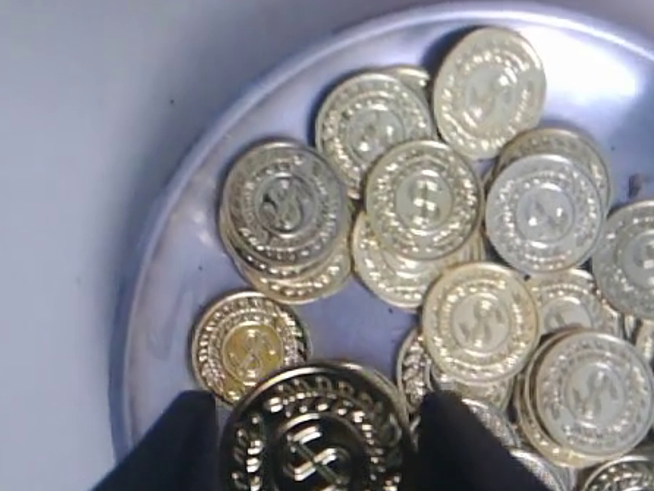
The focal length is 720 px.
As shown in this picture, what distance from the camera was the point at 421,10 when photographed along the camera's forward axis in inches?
7.78

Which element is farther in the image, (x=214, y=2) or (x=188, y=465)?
(x=214, y=2)

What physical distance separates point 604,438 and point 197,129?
0.473ft

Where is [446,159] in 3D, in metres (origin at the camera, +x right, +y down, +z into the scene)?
(0.034, -0.024, 0.205)

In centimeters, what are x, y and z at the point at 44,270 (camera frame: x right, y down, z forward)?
(-7.9, 0.7, 20.0)

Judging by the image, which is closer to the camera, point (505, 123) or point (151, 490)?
point (151, 490)

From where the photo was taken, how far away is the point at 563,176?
208 millimetres

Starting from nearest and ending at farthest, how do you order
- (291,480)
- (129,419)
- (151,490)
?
(151,490) → (291,480) → (129,419)

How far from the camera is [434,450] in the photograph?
10.4 centimetres

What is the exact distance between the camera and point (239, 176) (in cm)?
19.7

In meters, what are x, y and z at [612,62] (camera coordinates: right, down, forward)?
(0.079, -0.051, 0.204)

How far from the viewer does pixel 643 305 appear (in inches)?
8.25

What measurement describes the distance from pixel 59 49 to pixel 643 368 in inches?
7.38

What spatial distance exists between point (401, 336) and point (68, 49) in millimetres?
124

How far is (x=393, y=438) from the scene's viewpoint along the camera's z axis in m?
0.120

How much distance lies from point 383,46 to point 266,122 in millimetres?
39

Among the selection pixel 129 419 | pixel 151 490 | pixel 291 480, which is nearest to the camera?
pixel 151 490

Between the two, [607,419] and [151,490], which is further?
[607,419]

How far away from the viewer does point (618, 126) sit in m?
0.211

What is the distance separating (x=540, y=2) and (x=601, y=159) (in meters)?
0.049

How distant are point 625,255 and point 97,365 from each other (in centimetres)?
15.3

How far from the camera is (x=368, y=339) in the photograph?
20.7 centimetres

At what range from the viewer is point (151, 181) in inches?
8.02
